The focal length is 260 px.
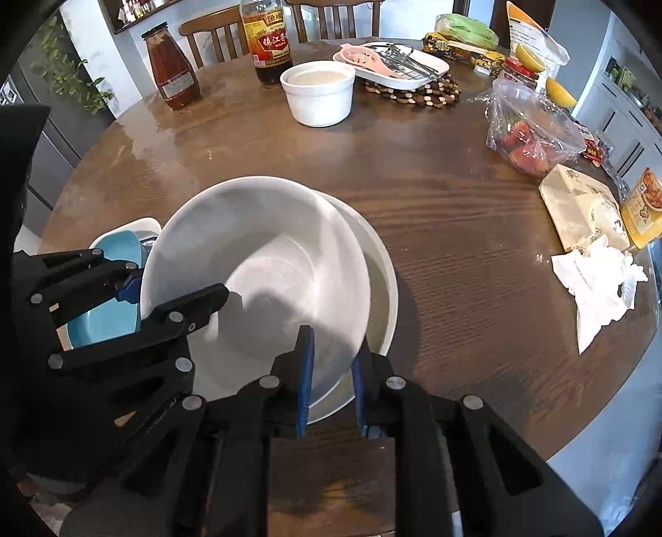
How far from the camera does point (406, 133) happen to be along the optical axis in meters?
0.256

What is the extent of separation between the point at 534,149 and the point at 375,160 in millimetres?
175

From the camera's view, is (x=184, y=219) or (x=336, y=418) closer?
(x=184, y=219)

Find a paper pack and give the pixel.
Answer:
(579, 207)

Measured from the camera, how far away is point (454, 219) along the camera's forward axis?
20.7 centimetres

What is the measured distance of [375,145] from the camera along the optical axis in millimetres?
249

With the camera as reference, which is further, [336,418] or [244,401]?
[336,418]

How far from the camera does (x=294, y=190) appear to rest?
0.391ft

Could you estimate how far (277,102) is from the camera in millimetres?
300

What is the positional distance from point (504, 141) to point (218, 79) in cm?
52.3

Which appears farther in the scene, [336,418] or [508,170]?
[508,170]

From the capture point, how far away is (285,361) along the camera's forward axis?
0.297 feet

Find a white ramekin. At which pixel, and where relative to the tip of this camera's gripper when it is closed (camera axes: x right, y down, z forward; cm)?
(319, 95), offset (-1.5, -21.6, 8.7)

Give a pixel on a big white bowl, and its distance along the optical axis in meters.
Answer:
(269, 256), 0.151 meters

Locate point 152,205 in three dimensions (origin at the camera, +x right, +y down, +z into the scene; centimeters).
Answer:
(-21.4, -7.8, 24.1)

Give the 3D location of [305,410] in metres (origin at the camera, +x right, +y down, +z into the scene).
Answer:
(-0.009, 0.045, 0.073)

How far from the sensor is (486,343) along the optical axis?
0.163m

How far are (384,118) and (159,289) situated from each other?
29.8cm

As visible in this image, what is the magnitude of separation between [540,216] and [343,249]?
246 millimetres

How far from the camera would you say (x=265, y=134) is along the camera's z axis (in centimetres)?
26.9

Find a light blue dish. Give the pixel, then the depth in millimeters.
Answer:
(120, 248), 191 millimeters
